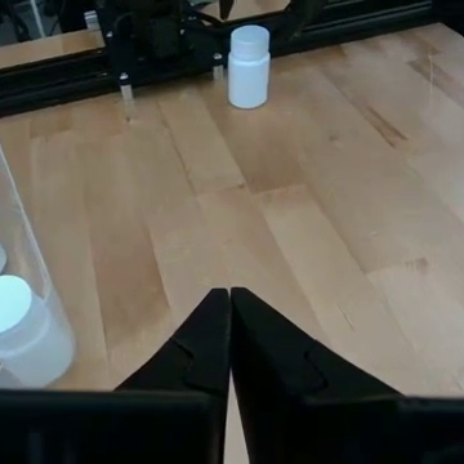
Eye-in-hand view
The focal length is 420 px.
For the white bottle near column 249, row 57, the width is 1.5 inches.
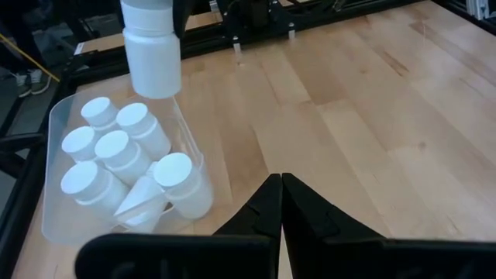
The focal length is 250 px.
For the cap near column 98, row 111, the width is 1.3 inches.
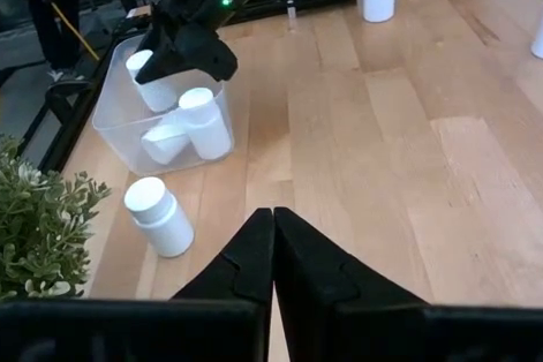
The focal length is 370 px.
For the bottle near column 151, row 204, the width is 1.5 inches.
